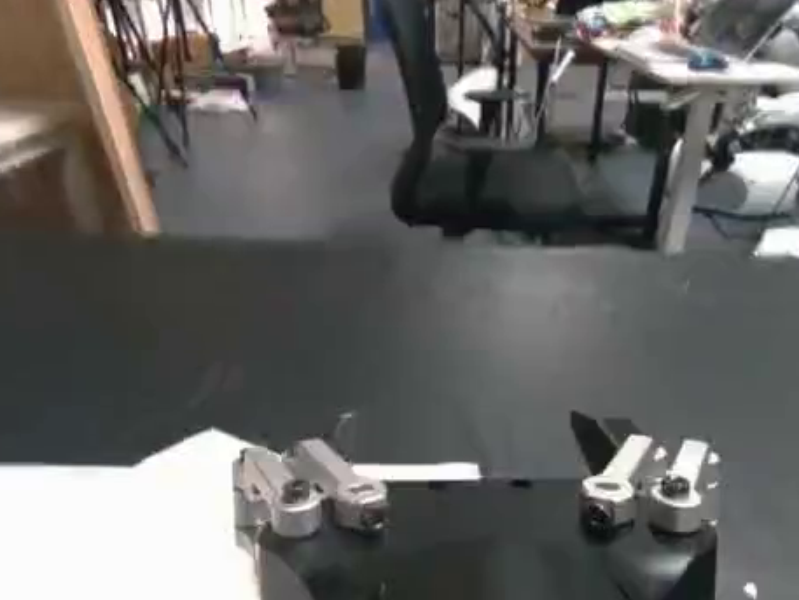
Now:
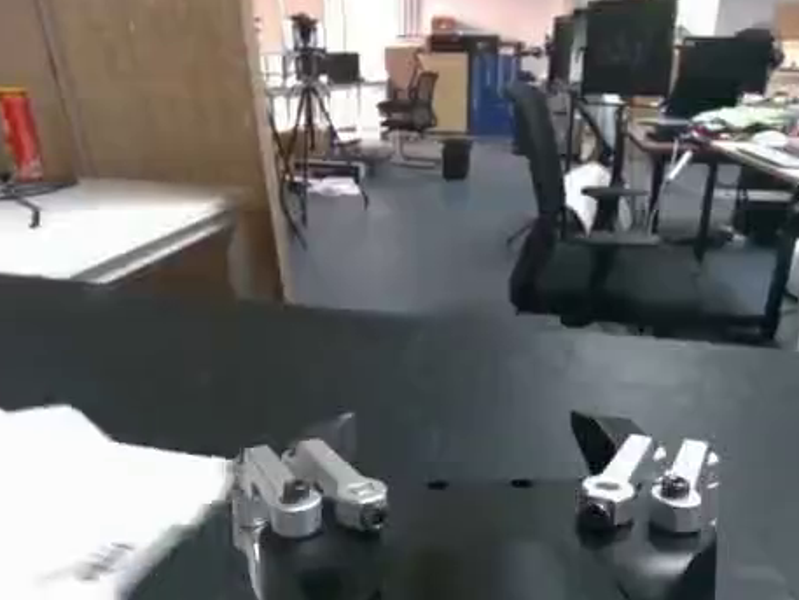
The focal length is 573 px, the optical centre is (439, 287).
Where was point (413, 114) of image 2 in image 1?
[302, 17]
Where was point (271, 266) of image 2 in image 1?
[114, 192]
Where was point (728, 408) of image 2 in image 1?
[527, 312]
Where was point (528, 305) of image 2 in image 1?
[411, 215]
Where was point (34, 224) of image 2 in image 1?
out of view
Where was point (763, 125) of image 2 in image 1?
[640, 20]
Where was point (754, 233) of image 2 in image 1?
[645, 135]
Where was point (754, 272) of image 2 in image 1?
[637, 172]
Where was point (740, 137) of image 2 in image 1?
[619, 34]
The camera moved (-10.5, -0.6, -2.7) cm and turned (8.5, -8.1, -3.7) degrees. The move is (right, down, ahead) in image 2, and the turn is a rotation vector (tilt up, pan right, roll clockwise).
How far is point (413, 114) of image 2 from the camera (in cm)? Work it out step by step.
Same point in image 1: (302, 17)
Lens distortion: small
Without the rotation = (302, 17) rotated by (-8.5, 8.1, 3.7) degrees = (404, 114)
Disparity in x = 404 - 413 = -9 px, too small to triangulate
Depth by eye: about 646.6 cm
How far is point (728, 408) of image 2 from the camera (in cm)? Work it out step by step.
Same point in image 1: (527, 312)
Lens distortion: small
Without the rotation = (527, 312) rotated by (-8.5, 8.1, 3.7) degrees = (610, 409)
Disparity in x = 610 - 728 = -118 px
Pixels from centre = 610 - 439 = 171 px
Depth = (focal length * move right - pixels from centre * move ahead) / disparity = (573 * (-10.5) - 171 * (-2.7)) / (-118) = (-6016.5 - (-461.7)) / (-118) = -5554.8 / (-118) = 47.1 cm
